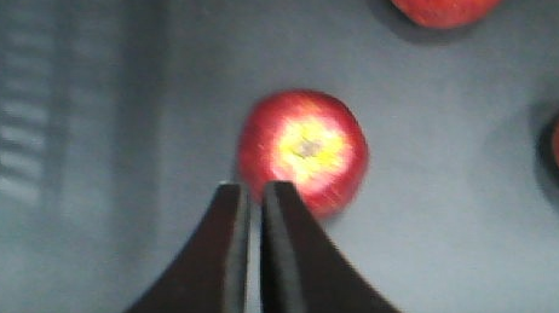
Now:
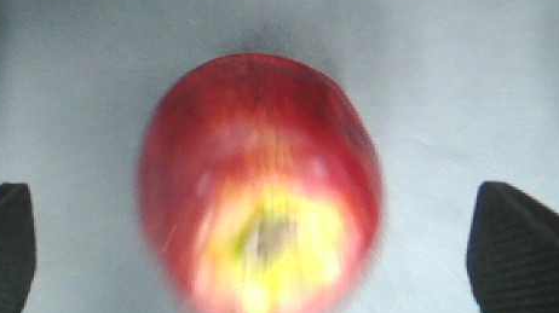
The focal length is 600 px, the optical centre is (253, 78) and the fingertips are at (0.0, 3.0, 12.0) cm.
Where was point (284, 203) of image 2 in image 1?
[316, 136]
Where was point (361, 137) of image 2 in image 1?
[355, 122]
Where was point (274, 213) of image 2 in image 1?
[310, 139]
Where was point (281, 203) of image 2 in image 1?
[314, 135]
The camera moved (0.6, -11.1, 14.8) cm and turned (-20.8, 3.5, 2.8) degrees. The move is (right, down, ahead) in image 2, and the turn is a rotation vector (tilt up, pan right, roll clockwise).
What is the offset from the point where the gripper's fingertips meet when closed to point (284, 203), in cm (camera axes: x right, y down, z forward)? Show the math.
Match in image 1: (316, 136)
Lens distortion: small
Corrected for the turn = (316, 136) rotated by (20.8, -3.5, -2.8) degrees = (278, -88)
Disparity in y = -88 − 203 = -291 px
Pixels from centre = -88 − 78 = -166 px
Depth = (focal length × move down − pixels from centre × move ahead) ÷ disparity = (600 × (-11.1) − (-166) × 14.8) ÷ (-291) = (-6660 − (-2456.8)) ÷ (-291) = -4203.2 ÷ (-291) = 14.4 cm
Right of the camera = (x − centre x) × depth ÷ focal length = (284 − 253) × 14.4 ÷ 600 = 0.7 cm
Down from the camera = (y − centre y) × depth ÷ focal length = (203 − 78) × 14.4 ÷ 600 = 3.0 cm
From the fingertips = (right, down, depth) − fingertips = (0.7, 3.0, 14.4) − (0.0, 3.0, 12.0) = (0.7, 0.0, 2.4) cm
Would closing now pinch that exact spot? no
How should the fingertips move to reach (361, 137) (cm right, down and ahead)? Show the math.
Match in image 1: (355, 122)
Lens distortion: small
Corrected for the turn = (355, 122) rotated by (20.8, -3.5, -2.8) degrees = (317, -105)
Disparity in y = -105 − 137 = -242 px
Pixels from centre = -105 − 78 = -183 px
Depth = (focal length × move down − pixels from centre × move ahead) ÷ disparity = (600 × (-11.1) − (-183) × 14.8) ÷ (-242) = (-6660 − (-2708.4)) ÷ (-242) = -3951.6 ÷ (-242) = 16.3 cm
Right of the camera = (x − centre x) × depth ÷ focal length = (361 − 253) × 16.3 ÷ 600 = 2.9 cm
Down from the camera = (y − centre y) × depth ÷ focal length = (137 − 78) × 16.3 ÷ 600 = 1.6 cm
From the fingertips = (right, down, depth) − fingertips = (2.9, 1.6, 16.3) − (0.0, 3.0, 12.0) = (2.9, -1.4, 4.3) cm
Would closing now pinch that exact spot? no
